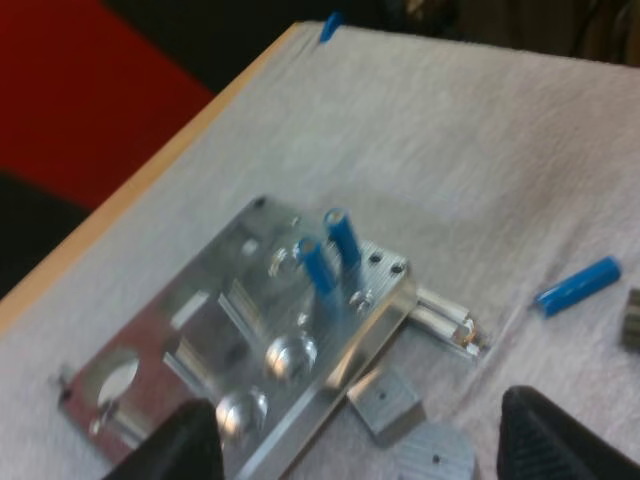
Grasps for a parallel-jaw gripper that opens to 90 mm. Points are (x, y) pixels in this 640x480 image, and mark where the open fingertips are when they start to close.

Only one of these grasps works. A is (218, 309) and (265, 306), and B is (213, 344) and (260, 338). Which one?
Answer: A

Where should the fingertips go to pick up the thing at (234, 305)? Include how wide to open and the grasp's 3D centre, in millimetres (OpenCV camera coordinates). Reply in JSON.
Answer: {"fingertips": [[220, 312], [261, 308]], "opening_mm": 34, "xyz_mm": [-70, 46, 464]}

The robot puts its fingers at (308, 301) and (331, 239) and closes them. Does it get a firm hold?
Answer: No

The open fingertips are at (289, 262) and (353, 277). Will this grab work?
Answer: Yes

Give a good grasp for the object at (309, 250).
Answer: [[297, 262], [342, 279]]

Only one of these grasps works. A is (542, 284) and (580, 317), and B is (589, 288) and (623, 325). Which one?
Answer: A

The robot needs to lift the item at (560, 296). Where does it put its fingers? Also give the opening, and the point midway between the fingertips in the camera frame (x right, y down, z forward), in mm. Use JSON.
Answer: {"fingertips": [[562, 274], [594, 308]], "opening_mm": 38, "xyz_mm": [186, 30, 465]}

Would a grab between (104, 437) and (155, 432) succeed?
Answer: Yes

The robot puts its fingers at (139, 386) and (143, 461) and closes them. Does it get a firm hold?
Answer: Yes

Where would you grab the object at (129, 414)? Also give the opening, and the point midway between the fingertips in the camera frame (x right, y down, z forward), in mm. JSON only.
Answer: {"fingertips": [[112, 450], [151, 402]], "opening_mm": 39, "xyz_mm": [-140, 122, 428]}

